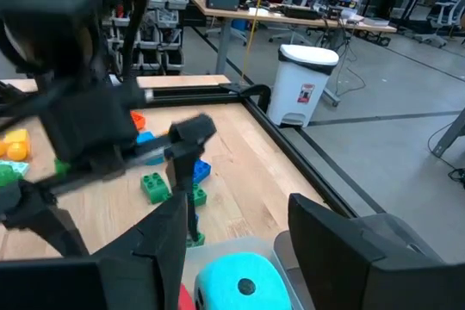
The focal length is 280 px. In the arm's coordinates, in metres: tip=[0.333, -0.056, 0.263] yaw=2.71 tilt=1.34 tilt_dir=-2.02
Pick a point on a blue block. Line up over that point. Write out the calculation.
Blue block: pixel (238, 282)
Spot straight below the gripper: below the picture
Error right in the picture ≈ 0.029 m
Error up in the picture ≈ 0.071 m
Picture right, in the arm's axes = (cos(yaw), sin(yaw)) = (cos(2.71), sin(2.71)) = (-0.908, 0.418)
Picture up, in the arm's axes = (-sin(yaw), cos(yaw)) = (-0.418, -0.908)
Move = error right × picture right + error up × picture up = 0.029 × (-0.908, 0.418) + 0.071 × (-0.418, -0.908) = (-0.056, -0.052) m
New position = tip + move = (0.333, -0.056) + (-0.056, -0.052) = (0.277, -0.108) m
Length of the move = √((-0.056)² + (-0.052)²) = 0.076 m
Already lined up (within 0.02 m)? 0.076 ≥ 0.02, so no
